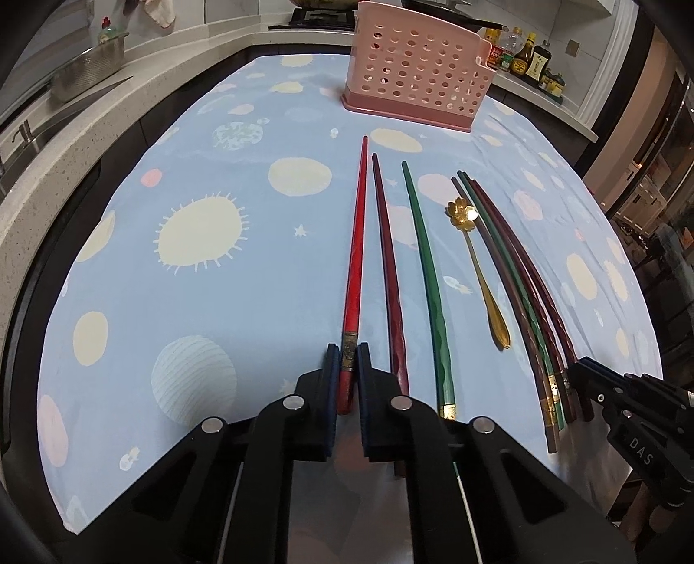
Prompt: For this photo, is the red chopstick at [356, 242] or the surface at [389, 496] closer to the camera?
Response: It's the surface at [389, 496].

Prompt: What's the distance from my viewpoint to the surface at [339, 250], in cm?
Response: The surface at [339, 250] sits about 16.1 cm away.

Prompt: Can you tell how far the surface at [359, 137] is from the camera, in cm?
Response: About 23.9 cm.

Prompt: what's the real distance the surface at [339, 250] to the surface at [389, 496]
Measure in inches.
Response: I'd say 5.5 in.

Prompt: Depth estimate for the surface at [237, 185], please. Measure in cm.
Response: Approximately 17.9 cm.

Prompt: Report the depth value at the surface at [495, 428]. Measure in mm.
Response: The surface at [495, 428] sits about 63 mm away.

